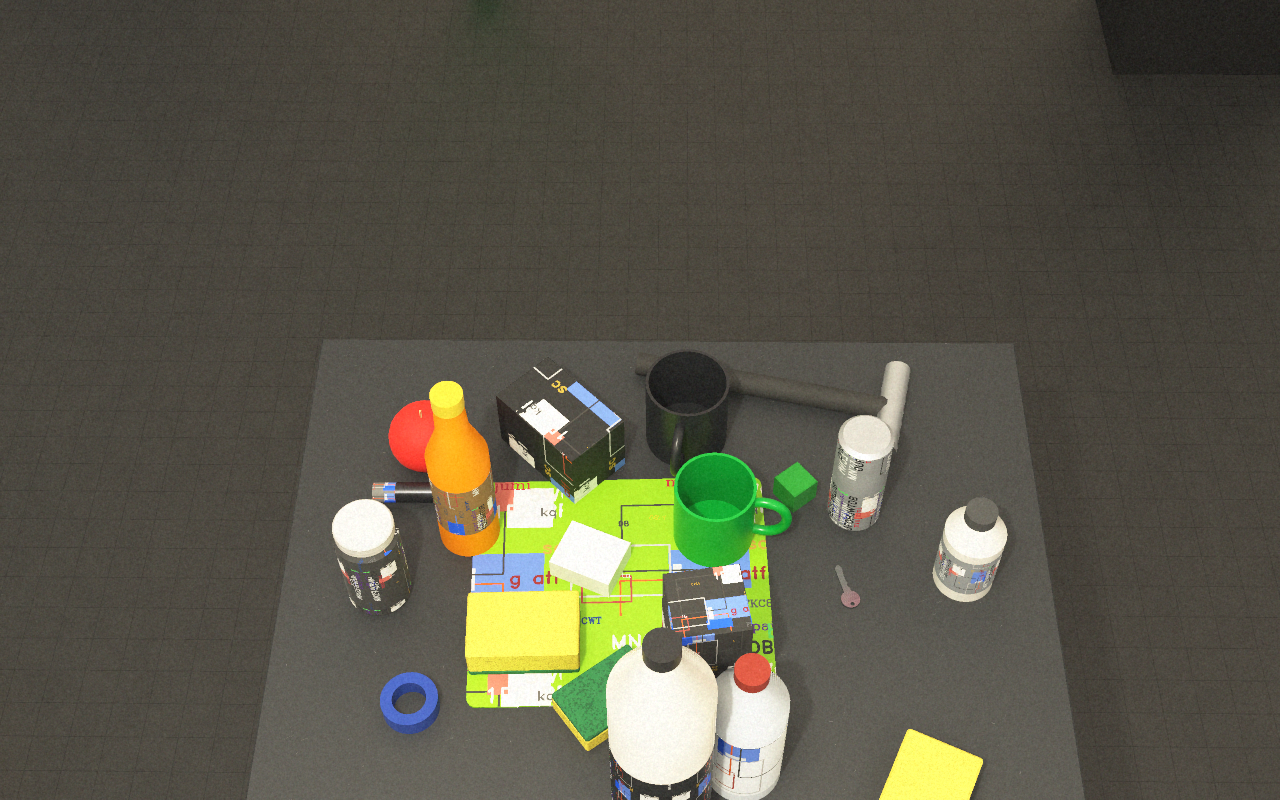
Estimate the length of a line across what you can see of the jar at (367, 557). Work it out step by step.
Physical size ≈ 6.0 cm
Edge pixels: (340, 566), (402, 547)
Size in the image = sqrt((402 - 340)^2 + (566 - 547)^2) = 65 px
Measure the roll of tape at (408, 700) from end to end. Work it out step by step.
Physical size ≈ 5.8 cm
Edge pixels: (400, 674), (419, 731)
Size in the image = sqrt((419 - 400)^2 + (731 - 674)^2) = 60 px
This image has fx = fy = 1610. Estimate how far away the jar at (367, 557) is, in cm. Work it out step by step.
Depth = focal length * physical size / size in the image = 1610 * 6.0 / 65 = 148.6 cm
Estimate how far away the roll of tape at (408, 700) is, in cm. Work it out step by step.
Depth = focal length * physical size / size in the image = 1610 * 5.8 / 60 = 155.6 cm
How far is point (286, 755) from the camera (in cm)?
148.1
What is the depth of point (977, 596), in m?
1.565
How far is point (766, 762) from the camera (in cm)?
138.9
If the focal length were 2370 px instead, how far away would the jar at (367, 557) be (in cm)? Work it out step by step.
Depth = focal length * physical size / size in the image = 2370 * 6.0 / 65 = 218.8 cm
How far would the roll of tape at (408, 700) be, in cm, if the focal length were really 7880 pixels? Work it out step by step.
Depth = focal length * physical size / size in the image = 7880 * 5.8 / 60 = 761.7 cm
